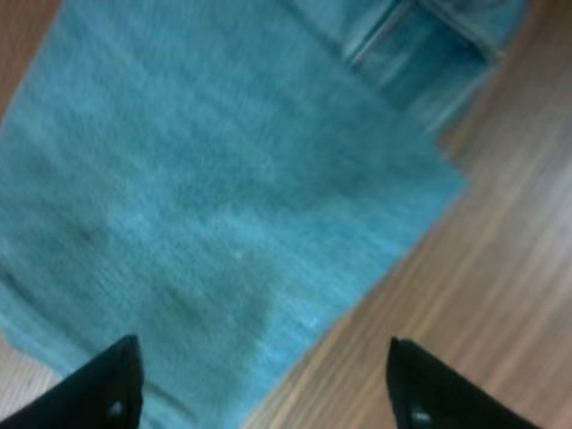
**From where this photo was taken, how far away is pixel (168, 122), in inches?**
Approx. 6.4 in

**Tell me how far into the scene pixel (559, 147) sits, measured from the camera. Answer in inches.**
Approx. 6.8 in

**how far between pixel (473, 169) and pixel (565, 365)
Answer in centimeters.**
Approx. 10.0 cm

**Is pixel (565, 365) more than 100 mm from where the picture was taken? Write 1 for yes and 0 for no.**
1

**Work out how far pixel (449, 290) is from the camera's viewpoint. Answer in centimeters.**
Approx. 18.5 cm

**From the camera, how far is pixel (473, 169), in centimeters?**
Approx. 17.9 cm

